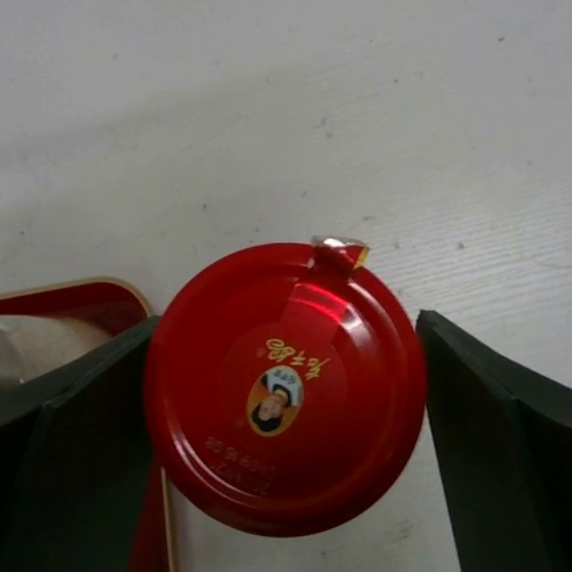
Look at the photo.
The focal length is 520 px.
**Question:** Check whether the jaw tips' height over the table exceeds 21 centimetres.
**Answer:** no

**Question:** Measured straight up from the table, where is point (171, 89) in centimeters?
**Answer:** Point (171, 89) is 0 centimetres above the table.

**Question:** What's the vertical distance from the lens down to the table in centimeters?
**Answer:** The camera is 25 centimetres above the table.

